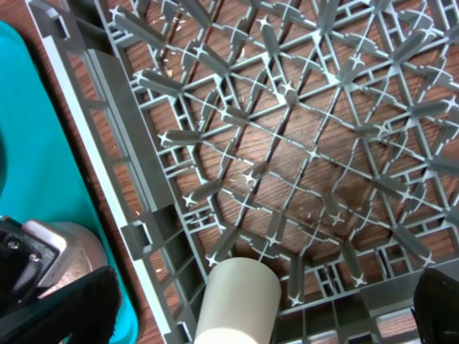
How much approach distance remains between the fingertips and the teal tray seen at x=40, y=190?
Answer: About 244 mm.
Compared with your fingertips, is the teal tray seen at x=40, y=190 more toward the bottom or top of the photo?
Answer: Top.
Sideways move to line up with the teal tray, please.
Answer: Left: 266 mm.
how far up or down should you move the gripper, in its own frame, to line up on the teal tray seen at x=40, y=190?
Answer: Down: 100 mm.
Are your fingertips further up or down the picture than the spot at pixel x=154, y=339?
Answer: Up.
